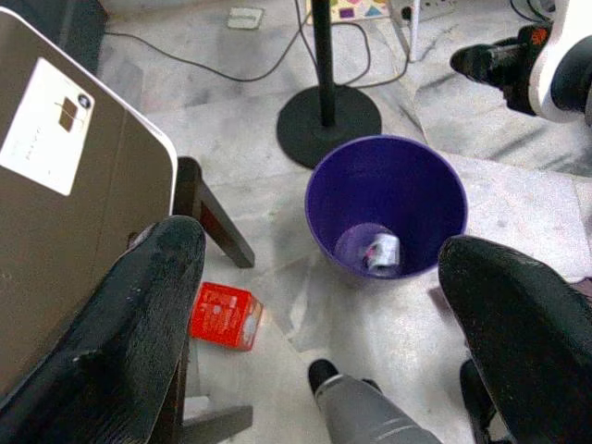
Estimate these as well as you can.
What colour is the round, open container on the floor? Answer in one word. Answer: Purple
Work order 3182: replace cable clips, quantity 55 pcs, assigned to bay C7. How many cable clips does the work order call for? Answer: 55 pcs
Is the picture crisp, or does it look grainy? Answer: The picture looks somewhat grainy and soft rather than crisp.
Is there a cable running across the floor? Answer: Yes, a thin cable runs across the floor near the top of the photo.
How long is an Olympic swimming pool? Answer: An Olympic swimming pool is 50 metres long.
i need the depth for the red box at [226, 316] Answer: About 731 millimetres
